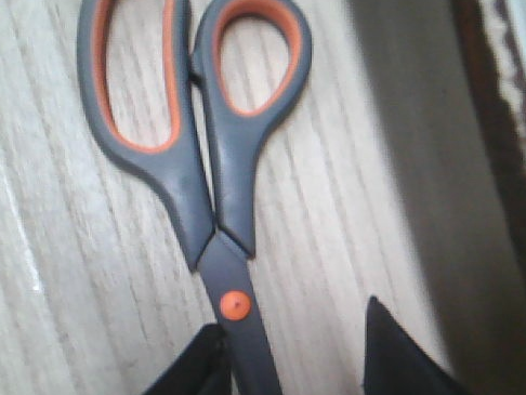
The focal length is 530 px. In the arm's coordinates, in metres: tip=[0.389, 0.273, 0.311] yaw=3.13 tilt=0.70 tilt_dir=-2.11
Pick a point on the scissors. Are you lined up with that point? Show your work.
Scissors: pixel (215, 238)
Where the gripper would land if lowered straight down: (240, 356)
Offset right in the picture ≈ -0.009 m
Offset up in the picture ≈ 0.036 m
Picture right, in the arm's axes = (cos(yaw), sin(yaw)) = (cos(3.13), sin(3.13)) = (-1.000, 0.012)
Picture up, in the arm's axes = (-sin(yaw), cos(yaw)) = (-0.012, -1.000)
Move = offset right · picture right + offset up · picture up = -0.009 · (-1.000, 0.012) + 0.036 · (-0.012, -1.000) = (0.009, -0.036) m
Target = tip + move = (0.389, 0.273) + (0.009, -0.036) = (0.398, 0.237) m
Length of the move = √(0.009² + (-0.036)²) = 0.037 m
Lined up (within 0.02 m)? 0.037 ≥ 0.02, so no
